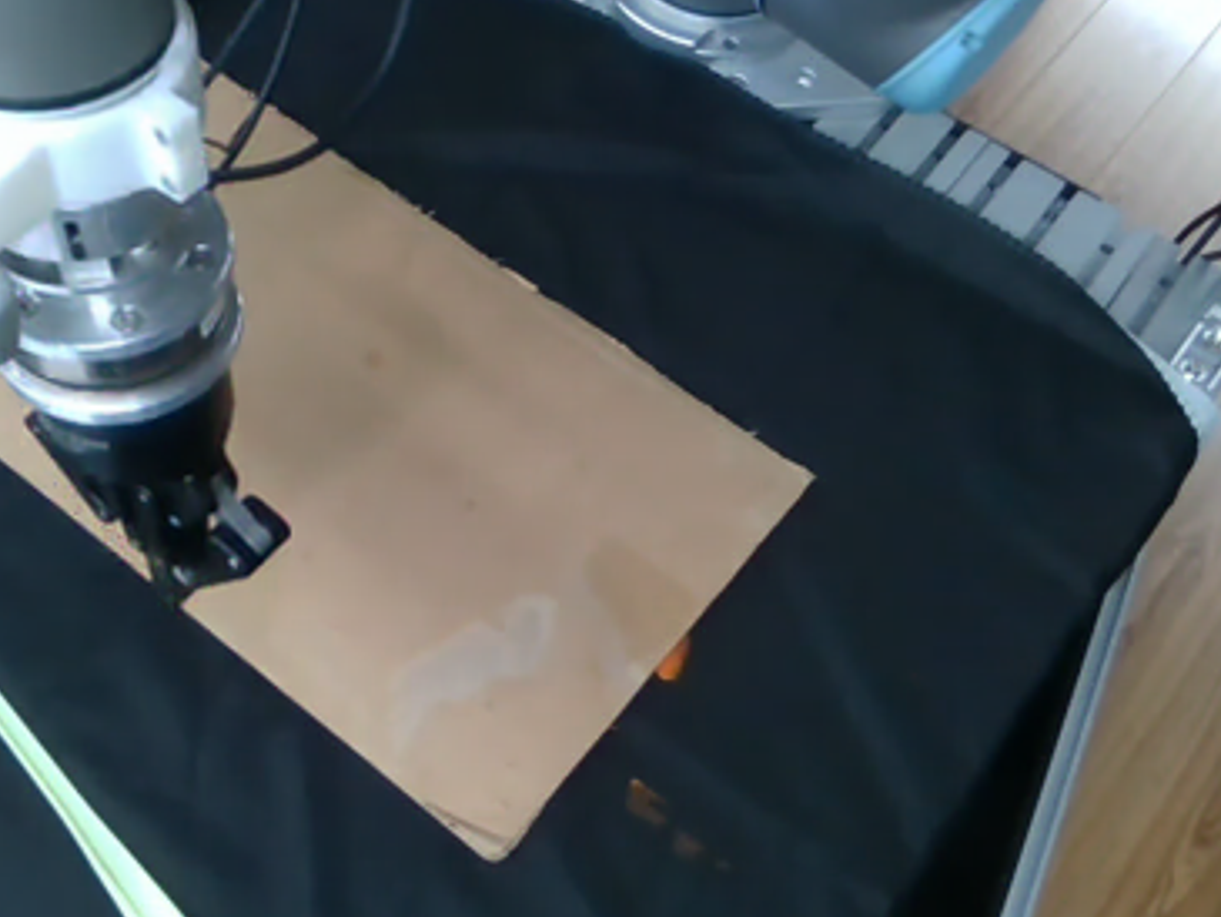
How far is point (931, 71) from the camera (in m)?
0.872
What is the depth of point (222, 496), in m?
0.587
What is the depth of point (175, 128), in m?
0.462
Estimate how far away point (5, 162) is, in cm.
44.3
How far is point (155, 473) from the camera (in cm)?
56.0
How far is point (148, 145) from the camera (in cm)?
45.3
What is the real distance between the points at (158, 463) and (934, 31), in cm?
54.8
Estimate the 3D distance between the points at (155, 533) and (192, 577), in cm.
2.8
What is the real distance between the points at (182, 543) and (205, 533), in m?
0.010
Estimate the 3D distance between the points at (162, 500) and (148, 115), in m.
0.190
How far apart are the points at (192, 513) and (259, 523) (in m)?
0.026
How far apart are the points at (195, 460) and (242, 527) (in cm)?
3.7
